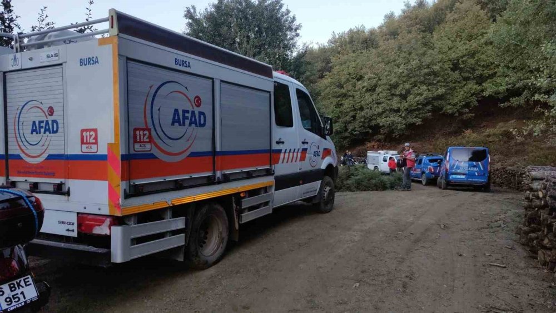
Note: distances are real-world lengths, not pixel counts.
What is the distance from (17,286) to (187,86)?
2.72m

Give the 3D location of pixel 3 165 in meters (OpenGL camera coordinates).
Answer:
(-3.27, -0.11, -4.37)

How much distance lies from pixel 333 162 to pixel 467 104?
22934 millimetres

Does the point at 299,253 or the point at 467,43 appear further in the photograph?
the point at 467,43

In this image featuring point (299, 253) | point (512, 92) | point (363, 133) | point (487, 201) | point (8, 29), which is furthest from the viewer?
point (363, 133)

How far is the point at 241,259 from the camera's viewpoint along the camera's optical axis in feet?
17.3

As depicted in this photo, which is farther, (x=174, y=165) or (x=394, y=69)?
(x=394, y=69)

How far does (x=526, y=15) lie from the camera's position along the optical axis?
1230 centimetres

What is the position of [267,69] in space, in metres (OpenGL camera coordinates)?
(-0.17, 1.48, -6.21)

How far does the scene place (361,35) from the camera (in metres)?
39.8

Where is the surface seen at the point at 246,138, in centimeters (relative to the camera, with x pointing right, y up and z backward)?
(-49, 27, -565)

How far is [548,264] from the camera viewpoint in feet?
15.9

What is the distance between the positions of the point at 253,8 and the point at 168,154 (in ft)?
39.8

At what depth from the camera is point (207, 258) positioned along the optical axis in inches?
193

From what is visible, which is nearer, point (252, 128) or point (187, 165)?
point (187, 165)

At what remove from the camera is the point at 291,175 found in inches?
276

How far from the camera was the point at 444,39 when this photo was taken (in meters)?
28.3

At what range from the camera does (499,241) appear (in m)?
6.36

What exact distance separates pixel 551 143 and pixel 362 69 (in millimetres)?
19947

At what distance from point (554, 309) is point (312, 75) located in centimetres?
1469

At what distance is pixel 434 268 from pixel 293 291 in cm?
209

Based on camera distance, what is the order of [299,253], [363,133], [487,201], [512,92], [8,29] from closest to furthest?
[299,253]
[8,29]
[487,201]
[512,92]
[363,133]

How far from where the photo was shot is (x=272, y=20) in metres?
14.9
